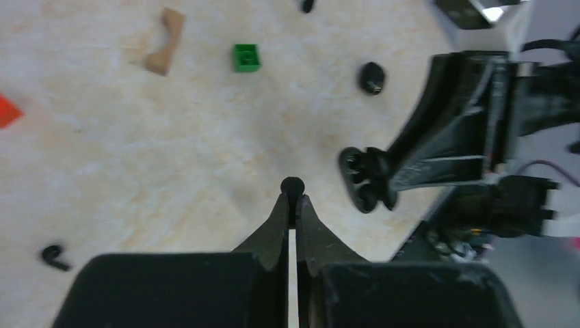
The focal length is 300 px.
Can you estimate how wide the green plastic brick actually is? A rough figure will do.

Roughly 35 mm.

